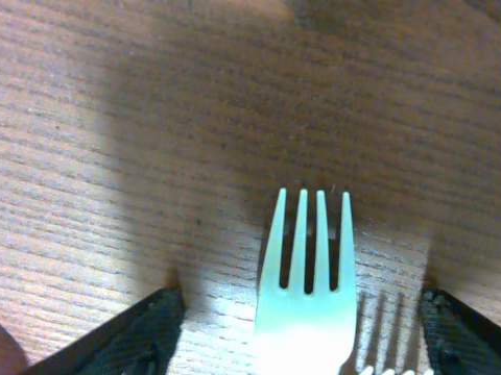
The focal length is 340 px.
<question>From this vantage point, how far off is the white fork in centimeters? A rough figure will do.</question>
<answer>around 8 cm</answer>
